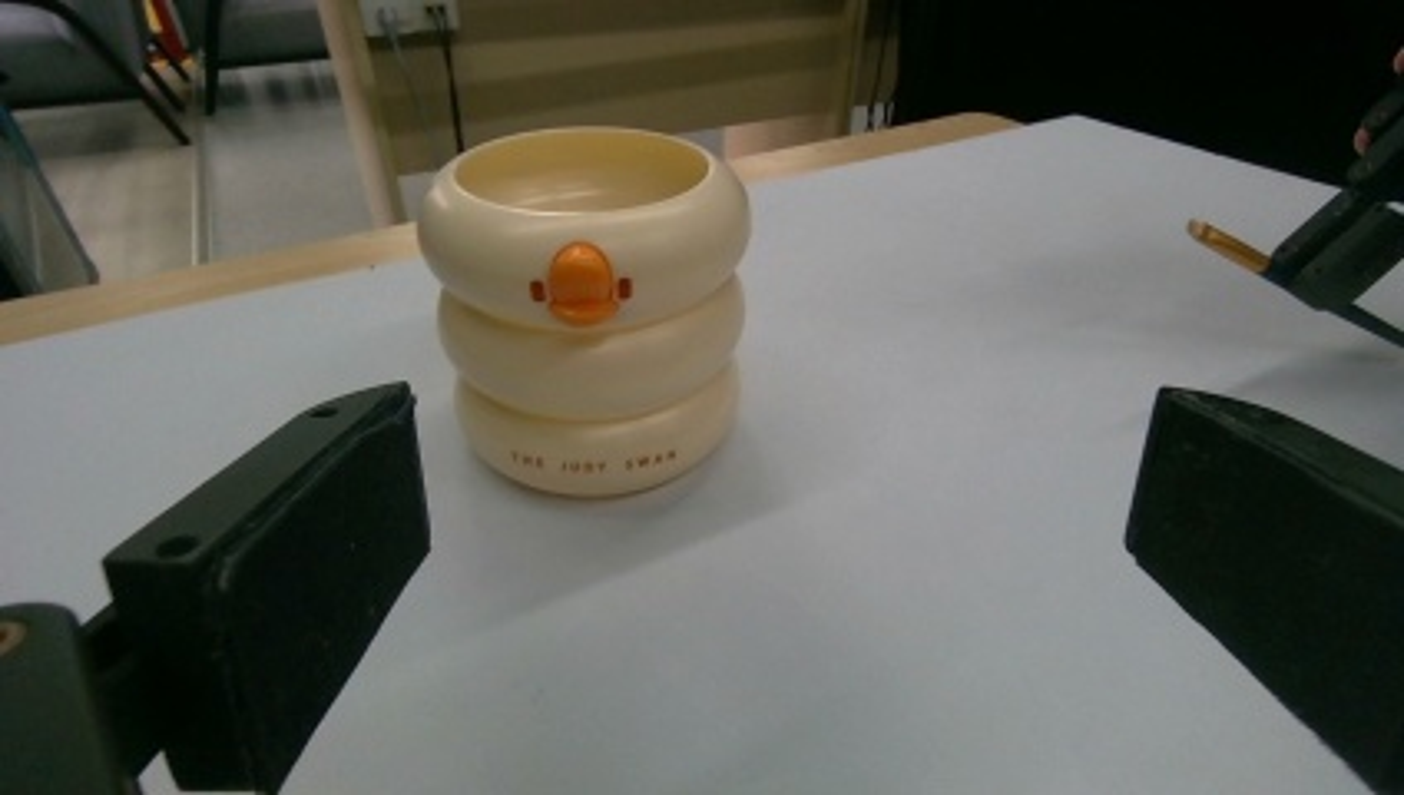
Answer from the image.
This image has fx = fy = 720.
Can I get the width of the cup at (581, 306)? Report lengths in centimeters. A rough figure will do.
Roughly 10 centimeters

